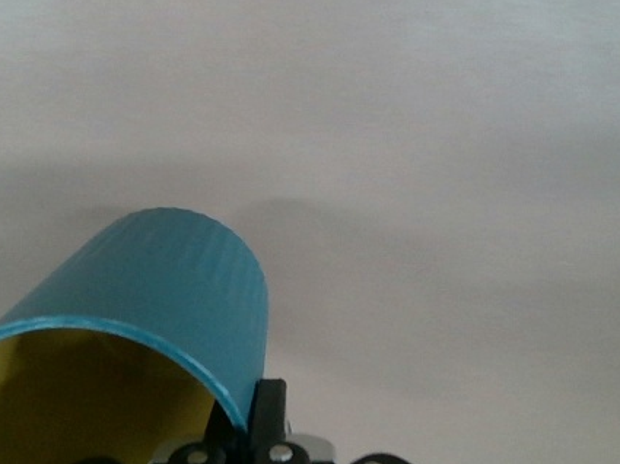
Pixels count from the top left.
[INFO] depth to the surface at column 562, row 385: 12 inches
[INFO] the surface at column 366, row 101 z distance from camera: 11 inches
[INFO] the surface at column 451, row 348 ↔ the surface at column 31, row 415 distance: 8 inches
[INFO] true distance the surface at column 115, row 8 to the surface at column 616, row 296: 11 inches
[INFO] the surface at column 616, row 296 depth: 12 inches
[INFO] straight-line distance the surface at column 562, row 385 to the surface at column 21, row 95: 12 inches
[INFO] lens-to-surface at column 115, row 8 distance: 10 inches
